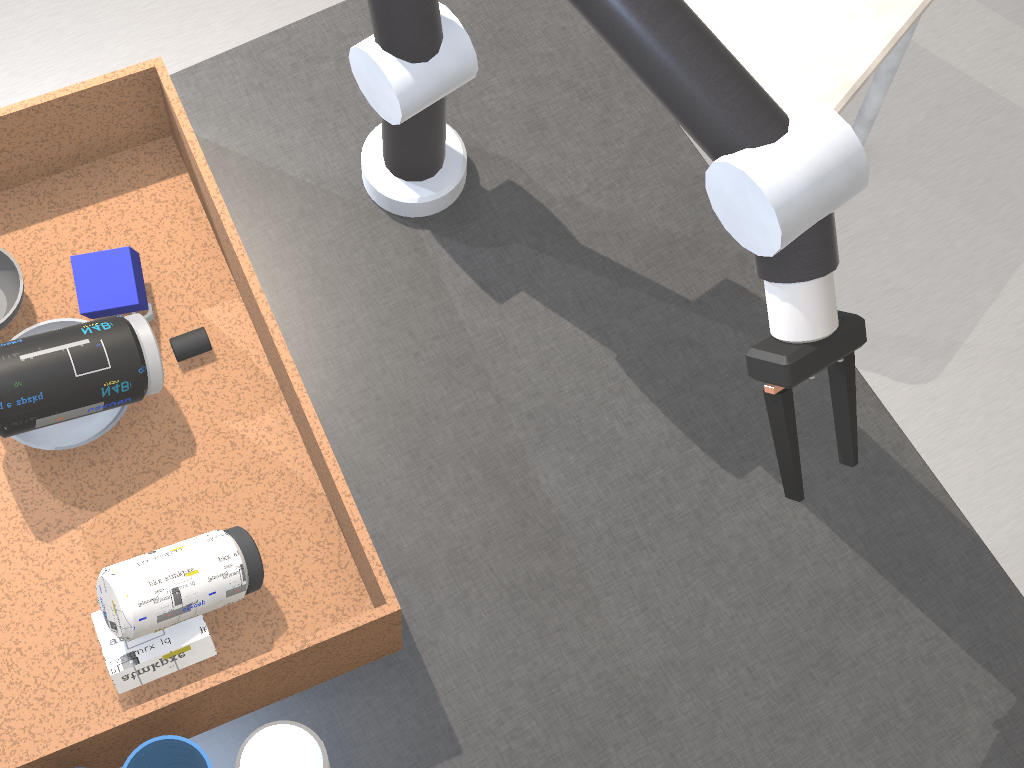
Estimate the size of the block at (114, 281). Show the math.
Real span ~ 6.1 cm
Edges: (76, 288), (142, 277)
Span in the image = sqrt((142 - 76)**2 + (288 - 277)**2) = 67 px
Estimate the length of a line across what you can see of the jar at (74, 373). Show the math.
Real span ~ 7.9 cm
Edges: (63, 328), (85, 415)
Span in the image = sqrt((85 - 63)**2 + (415 - 328)**2) = 90 px
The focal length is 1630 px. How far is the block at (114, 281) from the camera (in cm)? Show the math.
Depth = focal length * real span / span in the image = 1630 * 6.1 / 67 = 148.4 cm
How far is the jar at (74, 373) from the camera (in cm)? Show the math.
Depth = focal length * real span / span in the image = 1630 * 7.9 / 90 = 143.1 cm
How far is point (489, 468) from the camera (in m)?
1.534
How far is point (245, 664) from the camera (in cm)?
132.1
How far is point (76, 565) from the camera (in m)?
1.470
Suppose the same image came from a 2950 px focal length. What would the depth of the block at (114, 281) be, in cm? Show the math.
Depth = focal length * real span / span in the image = 2950 * 6.1 / 67 = 268.6 cm
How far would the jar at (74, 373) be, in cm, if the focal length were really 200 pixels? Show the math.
Depth = focal length * real span / span in the image = 200 * 7.9 / 90 = 17.6 cm
